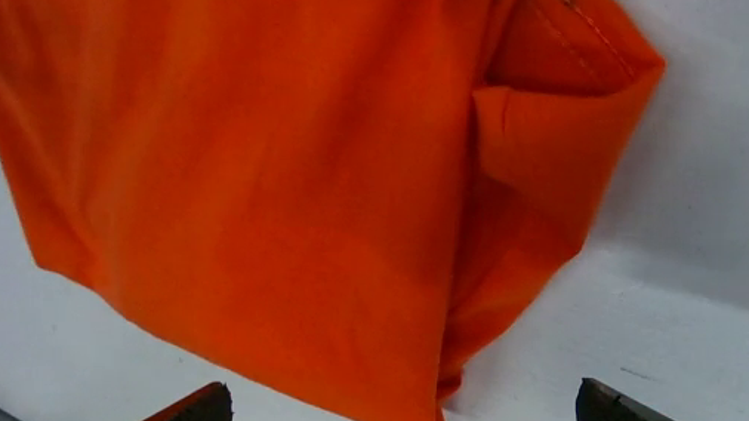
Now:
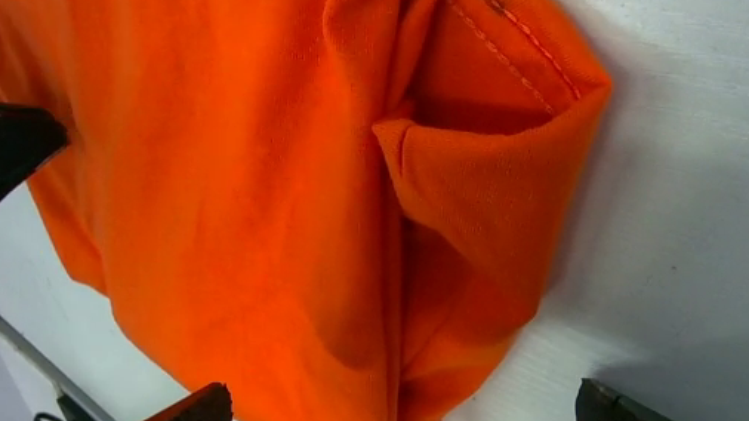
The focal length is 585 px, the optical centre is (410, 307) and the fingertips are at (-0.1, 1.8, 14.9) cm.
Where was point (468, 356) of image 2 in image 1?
[513, 292]
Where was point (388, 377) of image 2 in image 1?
[443, 318]
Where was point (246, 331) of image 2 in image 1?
[292, 291]
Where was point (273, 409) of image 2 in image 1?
[317, 362]
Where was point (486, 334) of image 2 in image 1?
[534, 270]
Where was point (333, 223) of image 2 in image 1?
[421, 178]
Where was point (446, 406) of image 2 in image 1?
[479, 346]
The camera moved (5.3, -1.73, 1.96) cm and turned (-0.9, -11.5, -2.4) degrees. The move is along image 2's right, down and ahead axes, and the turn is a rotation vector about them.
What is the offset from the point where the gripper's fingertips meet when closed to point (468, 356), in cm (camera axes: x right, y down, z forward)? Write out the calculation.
Same point in image 1: (513, 292)
Lens distortion: small
With the camera's turn undone = (513, 292) rotated by (0.9, 11.5, 2.4) degrees = (641, 289)
Parallax in x = 641 − 468 = 173 px
Pixels from centre = 641 − 410 = 231 px
Depth = (focal length × move right − pixels from centre × move ahead) ÷ parallax = (585 × 5.3 − 231 × 1.96) ÷ 173 = (3100.5 − 452.76) ÷ 173 = 2647.74 ÷ 173 = 15.3 cm
Right of the camera = (x − centre x) × depth ÷ focal length = (468 − 410) × 15.3 ÷ 585 = 1.5 cm
Down from the camera = (y − centre y) × depth ÷ focal length = (356 − 307) × 15.3 ÷ 585 = 1.3 cm
From the fingertips = (right, down, depth) − fingertips = (1.5, 1.3, 15.3) − (-0.1, 1.8, 14.9) = (1.6, -0.5, 0.4) cm
Would closing now pinch that exact spot? maybe
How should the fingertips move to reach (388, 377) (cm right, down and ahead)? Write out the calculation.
Same point in image 1: (443, 318)
Lens distortion: small
With the camera's turn undone = (443, 318) rotated by (0.9, 11.5, 2.4) degrees = (563, 313)
Parallax in x = 563 − 388 = 175 px
Pixels from centre = 563 − 410 = 153 px
Depth = (focal length × move right − pixels from centre × move ahead) ÷ parallax = (585 × 5.3 − 153 × 1.96) ÷ 175 = (3100.5 − 299.88) ÷ 175 = 2800.62 ÷ 175 = 16.0 cm
Right of the camera = (x − centre x) × depth ÷ focal length = (388 − 410) × 16.0 ÷ 585 = -0.6 cm
Down from the camera = (y − centre y) × depth ÷ focal length = (377 − 307) × 16.0 ÷ 585 = 1.9 cm
From the fingertips = (right, down, depth) − fingertips = (-0.6, 1.9, 16.0) − (-0.1, 1.8, 14.9) = (-0.5, 0.1, 1.1) cm
Would closing now pinch that exact spot? maybe
